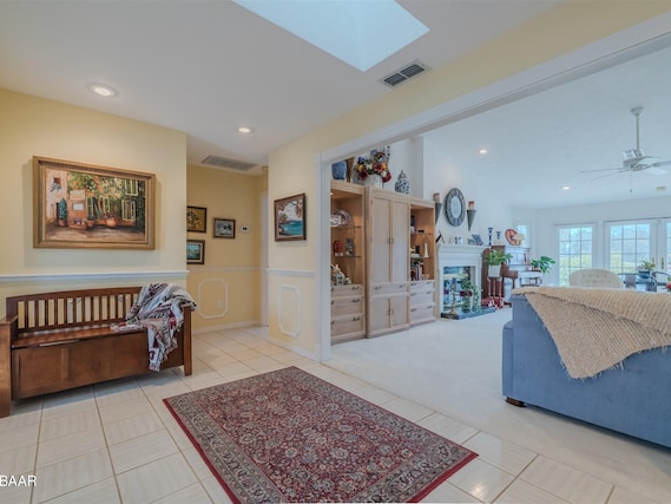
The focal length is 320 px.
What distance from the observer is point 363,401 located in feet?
8.07

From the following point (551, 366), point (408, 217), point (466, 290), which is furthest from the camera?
point (466, 290)

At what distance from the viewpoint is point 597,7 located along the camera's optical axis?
175 centimetres

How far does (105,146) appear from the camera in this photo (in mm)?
3004

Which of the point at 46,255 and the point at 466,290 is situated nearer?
the point at 46,255

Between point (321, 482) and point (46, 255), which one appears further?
point (46, 255)

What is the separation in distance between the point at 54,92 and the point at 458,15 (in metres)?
3.22

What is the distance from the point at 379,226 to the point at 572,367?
2879 millimetres

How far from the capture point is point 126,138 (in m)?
3.12

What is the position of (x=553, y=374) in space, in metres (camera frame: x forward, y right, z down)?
(2.25, 1.47, 0.83)

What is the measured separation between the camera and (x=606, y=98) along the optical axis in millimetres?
3991

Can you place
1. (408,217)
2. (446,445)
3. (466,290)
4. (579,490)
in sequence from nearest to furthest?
(579,490), (446,445), (408,217), (466,290)

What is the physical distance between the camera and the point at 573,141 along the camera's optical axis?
524 centimetres

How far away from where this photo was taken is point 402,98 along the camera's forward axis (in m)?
2.66

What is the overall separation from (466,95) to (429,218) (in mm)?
3689

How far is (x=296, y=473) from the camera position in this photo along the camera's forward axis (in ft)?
5.38

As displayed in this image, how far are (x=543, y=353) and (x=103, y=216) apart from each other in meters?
3.89

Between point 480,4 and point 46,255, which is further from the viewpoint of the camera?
point 46,255

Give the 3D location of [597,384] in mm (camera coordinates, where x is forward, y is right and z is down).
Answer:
(2076, 1617, 820)

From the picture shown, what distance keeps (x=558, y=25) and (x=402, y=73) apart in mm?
969

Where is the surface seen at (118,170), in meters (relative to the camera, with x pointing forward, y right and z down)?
(3.03, -2.15, -0.80)

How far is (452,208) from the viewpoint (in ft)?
21.3

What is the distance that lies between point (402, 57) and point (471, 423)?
257 centimetres
